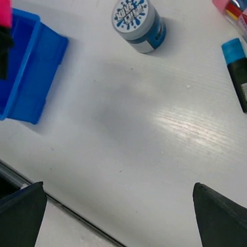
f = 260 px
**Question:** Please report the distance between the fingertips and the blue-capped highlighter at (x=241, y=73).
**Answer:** 292 mm

